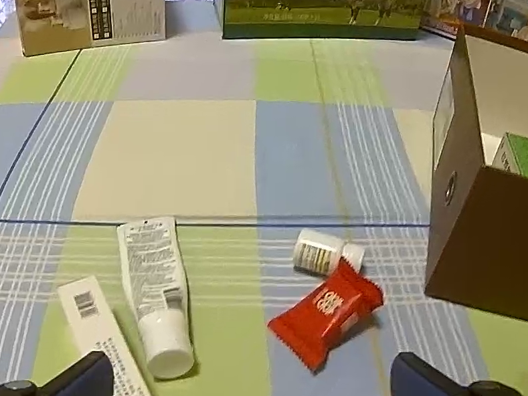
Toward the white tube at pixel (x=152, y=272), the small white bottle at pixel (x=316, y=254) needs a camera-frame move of 11 cm to the left, 1 cm down and 1 cm back.
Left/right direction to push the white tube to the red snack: right.
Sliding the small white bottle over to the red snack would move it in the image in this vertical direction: down.
